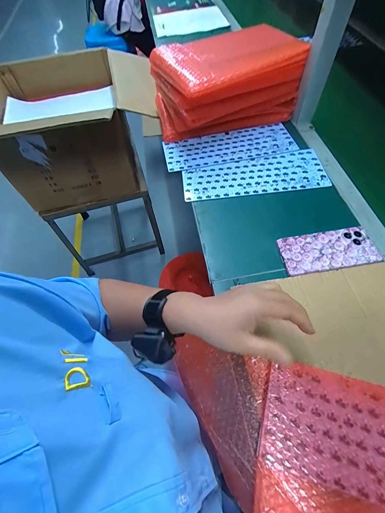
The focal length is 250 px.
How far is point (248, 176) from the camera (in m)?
0.56
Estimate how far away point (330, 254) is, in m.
0.45
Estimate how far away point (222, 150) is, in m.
0.61
